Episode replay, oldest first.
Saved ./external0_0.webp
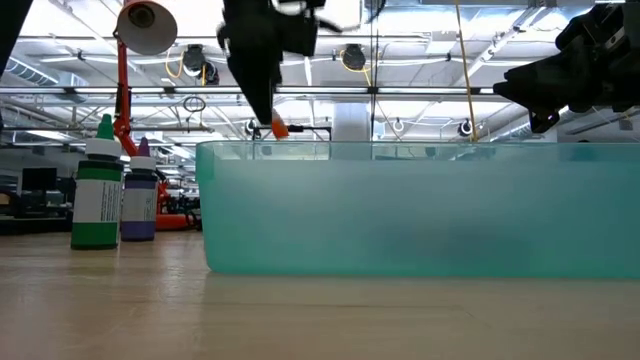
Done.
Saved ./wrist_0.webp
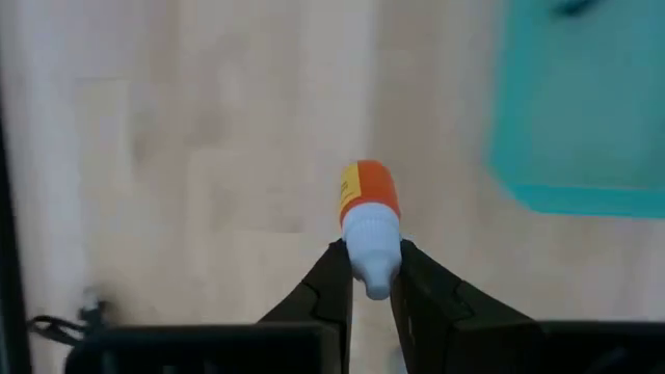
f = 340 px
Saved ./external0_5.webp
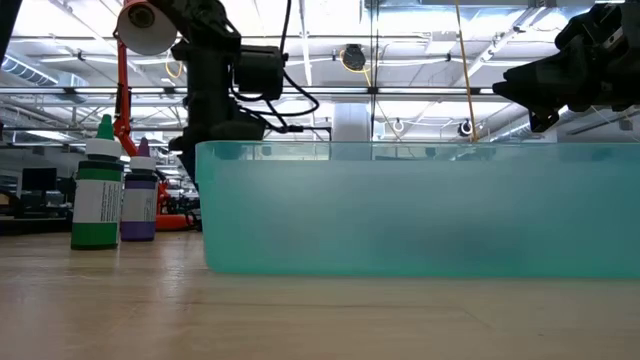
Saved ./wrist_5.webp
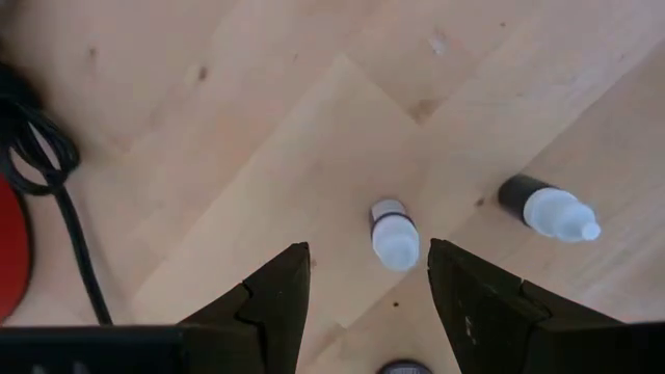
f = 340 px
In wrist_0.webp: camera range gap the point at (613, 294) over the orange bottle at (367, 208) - 140 millimetres
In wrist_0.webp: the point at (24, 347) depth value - 311 millimetres
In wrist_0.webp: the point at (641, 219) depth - 230 millimetres
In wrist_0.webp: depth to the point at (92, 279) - 294 millimetres
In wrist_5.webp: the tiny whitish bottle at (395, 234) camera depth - 127 millimetres
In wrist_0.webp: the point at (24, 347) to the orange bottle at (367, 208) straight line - 393 millimetres
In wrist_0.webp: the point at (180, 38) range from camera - 252 millimetres
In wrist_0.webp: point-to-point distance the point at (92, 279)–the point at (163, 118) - 160 millimetres
